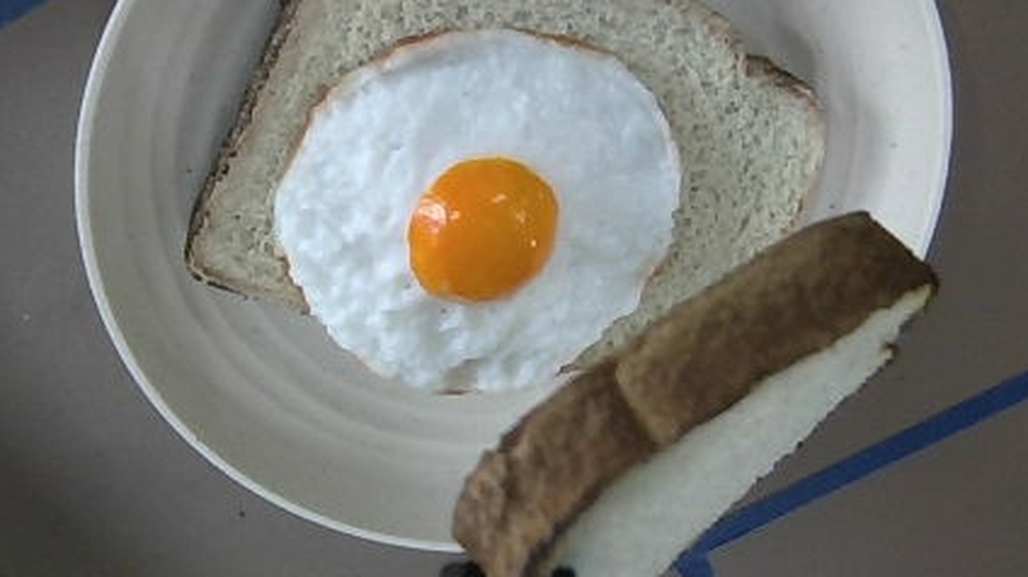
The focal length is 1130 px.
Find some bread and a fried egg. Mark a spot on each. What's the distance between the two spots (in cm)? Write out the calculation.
Bread: pixel (648, 444), depth ≈ 14.0 cm
Fried egg: pixel (476, 197), depth ≈ 24.5 cm
Offset across the image ≈ 3.7 cm
Depth offset = 24.5 − 14.0 = 10.5 cm
Total distance = √(offset across the image² + depth offset²) = √(3.7² + 10.5²) = 11.1 cm
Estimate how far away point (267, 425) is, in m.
0.28
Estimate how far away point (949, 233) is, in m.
0.30
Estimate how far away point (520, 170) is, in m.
0.24
